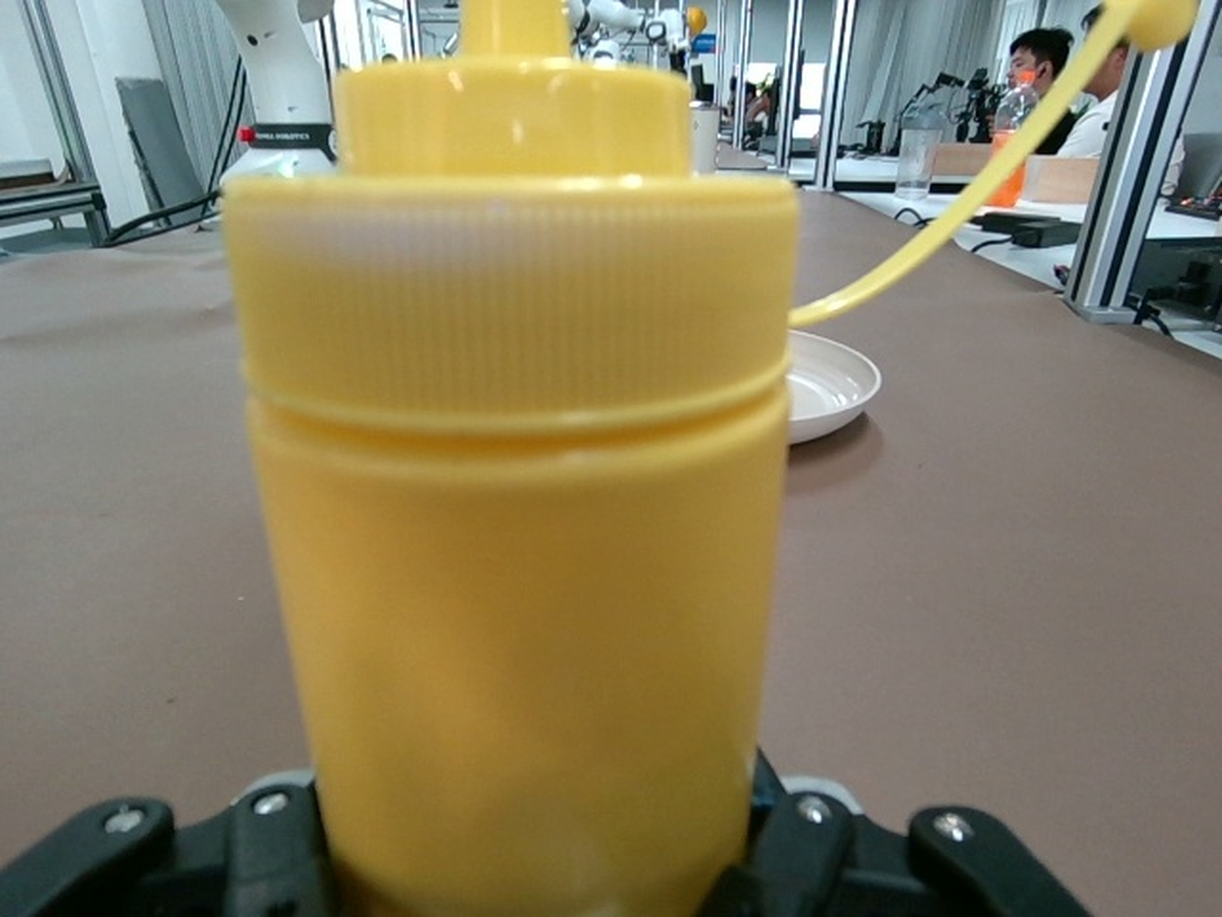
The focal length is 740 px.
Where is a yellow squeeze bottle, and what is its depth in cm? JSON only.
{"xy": [516, 323], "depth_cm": 6.7}
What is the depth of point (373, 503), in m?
0.073
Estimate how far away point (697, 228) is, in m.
0.069
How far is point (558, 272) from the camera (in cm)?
6.7
